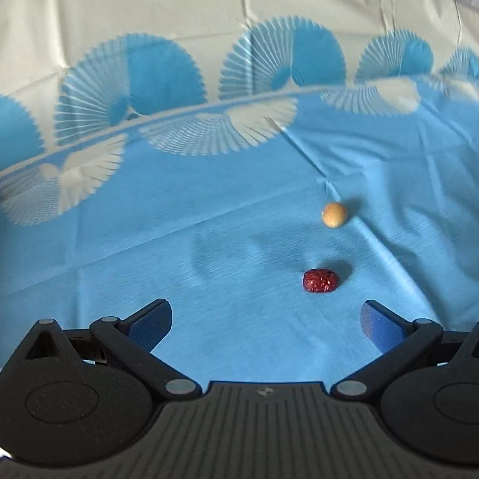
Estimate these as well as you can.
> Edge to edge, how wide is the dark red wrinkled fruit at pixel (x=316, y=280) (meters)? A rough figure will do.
0.02 meters.
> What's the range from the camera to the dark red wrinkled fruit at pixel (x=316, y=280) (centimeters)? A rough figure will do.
24 centimeters.
